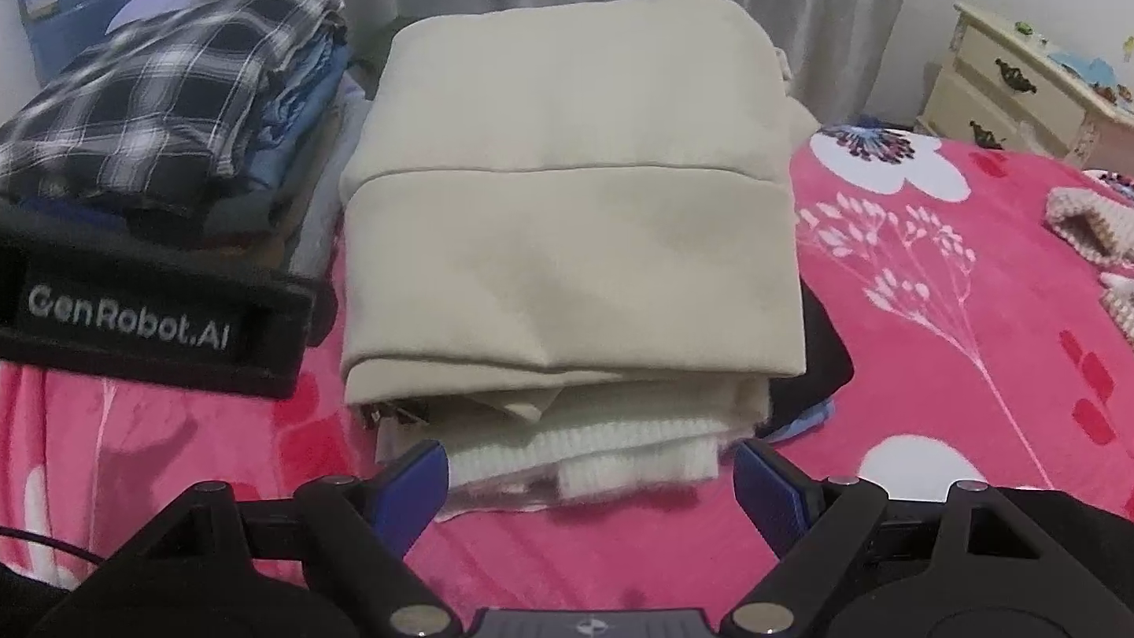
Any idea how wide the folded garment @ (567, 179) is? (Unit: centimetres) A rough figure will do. 20 centimetres
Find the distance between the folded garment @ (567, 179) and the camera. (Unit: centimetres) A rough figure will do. 24 centimetres
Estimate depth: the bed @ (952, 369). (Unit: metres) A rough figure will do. 0.35 metres
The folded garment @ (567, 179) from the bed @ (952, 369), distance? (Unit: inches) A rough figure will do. 12 inches
